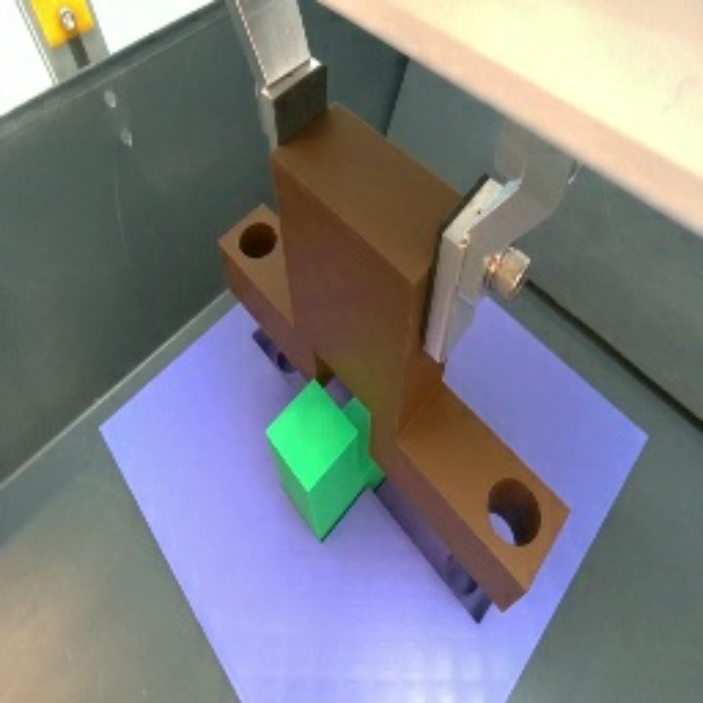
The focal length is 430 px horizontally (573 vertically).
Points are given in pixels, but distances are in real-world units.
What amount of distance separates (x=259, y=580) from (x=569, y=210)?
1.008 ft

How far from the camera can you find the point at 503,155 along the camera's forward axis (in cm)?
9.7

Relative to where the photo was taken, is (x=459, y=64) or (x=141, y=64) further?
(x=141, y=64)

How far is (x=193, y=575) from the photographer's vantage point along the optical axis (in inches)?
8.49

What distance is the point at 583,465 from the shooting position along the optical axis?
238 mm

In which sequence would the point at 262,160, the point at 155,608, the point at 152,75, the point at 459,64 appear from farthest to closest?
the point at 262,160 → the point at 152,75 → the point at 155,608 → the point at 459,64

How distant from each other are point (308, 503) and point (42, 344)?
0.22 meters

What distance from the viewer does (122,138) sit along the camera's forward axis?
281 millimetres

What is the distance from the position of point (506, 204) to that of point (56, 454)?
0.33 meters

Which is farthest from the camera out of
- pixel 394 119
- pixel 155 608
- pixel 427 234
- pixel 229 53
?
pixel 394 119

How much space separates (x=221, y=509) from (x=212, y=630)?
0.148 feet

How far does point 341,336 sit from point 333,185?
0.143 ft

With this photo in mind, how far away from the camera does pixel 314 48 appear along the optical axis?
34.8 centimetres

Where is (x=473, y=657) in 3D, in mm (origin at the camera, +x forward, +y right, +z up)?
(198, 60, -107)

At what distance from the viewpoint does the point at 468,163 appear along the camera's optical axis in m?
0.38

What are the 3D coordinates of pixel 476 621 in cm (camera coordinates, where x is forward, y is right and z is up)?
(21.1, 6.6, -10.1)

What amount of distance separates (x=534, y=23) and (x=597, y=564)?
27.6cm

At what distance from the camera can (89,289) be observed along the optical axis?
0.29 m

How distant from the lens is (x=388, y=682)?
0.636 ft

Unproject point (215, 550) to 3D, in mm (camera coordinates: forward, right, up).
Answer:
(221, -66, -78)

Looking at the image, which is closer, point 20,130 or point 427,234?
point 427,234

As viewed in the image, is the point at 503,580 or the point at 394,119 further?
the point at 394,119

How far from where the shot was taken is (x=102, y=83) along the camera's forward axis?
0.870 feet
